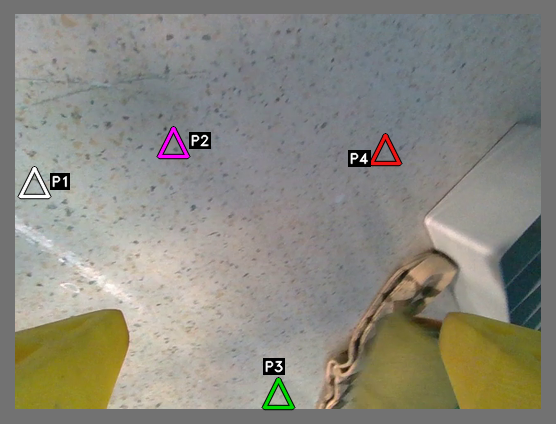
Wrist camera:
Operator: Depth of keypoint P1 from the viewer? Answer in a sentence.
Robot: In this image, the depth of keypoint P1 is roughly 157 mm.
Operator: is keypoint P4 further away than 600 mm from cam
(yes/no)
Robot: No
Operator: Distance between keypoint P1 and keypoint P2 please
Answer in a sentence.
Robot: Measured point to point, keypoint P1 and keypoint P2 are 71 mm apart.
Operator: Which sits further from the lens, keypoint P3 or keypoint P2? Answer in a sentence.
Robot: Of keypoint P2 and keypoint P3, the one with the larger depth is keypoint P3.
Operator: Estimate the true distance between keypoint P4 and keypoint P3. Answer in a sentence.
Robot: Measured point to point, keypoint P4 and keypoint P3 are 267 mm apart.
